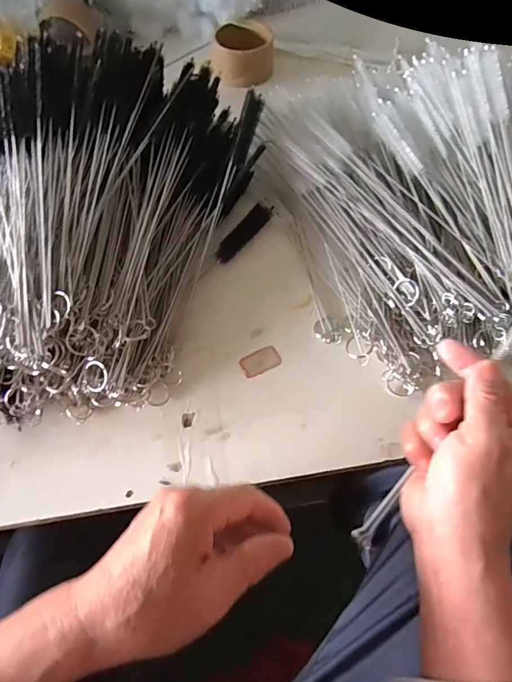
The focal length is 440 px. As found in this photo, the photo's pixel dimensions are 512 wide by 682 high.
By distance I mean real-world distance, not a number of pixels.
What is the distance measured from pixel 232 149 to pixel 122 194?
115mm

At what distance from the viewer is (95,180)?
41.2 cm

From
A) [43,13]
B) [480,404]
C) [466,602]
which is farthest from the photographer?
[43,13]

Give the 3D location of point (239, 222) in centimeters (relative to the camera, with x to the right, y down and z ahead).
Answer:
(-1.8, -12.9, 48.5)

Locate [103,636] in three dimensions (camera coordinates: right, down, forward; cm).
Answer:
(-7.8, 15.1, 22.7)

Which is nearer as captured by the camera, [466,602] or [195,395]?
[466,602]

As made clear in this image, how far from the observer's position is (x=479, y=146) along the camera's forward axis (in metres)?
0.425

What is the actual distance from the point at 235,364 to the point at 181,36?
0.548 metres

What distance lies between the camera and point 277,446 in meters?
0.375

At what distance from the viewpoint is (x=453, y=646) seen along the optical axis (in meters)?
0.252

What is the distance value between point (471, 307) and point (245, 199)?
264 millimetres

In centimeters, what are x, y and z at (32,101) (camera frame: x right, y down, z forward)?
(-20.7, -22.3, 41.3)

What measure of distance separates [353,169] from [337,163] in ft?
0.058

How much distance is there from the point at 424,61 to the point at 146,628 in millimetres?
551

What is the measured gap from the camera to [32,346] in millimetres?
361

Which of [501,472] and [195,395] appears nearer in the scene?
[501,472]

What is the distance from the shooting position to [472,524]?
0.809 feet

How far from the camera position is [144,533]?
0.256 m

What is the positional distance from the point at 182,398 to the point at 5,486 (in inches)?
6.36

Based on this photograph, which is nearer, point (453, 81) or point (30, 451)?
point (30, 451)

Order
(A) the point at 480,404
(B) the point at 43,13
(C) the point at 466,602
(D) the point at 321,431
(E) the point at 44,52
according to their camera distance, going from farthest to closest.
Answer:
1. (B) the point at 43,13
2. (E) the point at 44,52
3. (D) the point at 321,431
4. (A) the point at 480,404
5. (C) the point at 466,602

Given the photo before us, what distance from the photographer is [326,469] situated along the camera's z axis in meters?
0.366

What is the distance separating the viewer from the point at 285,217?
0.486 metres
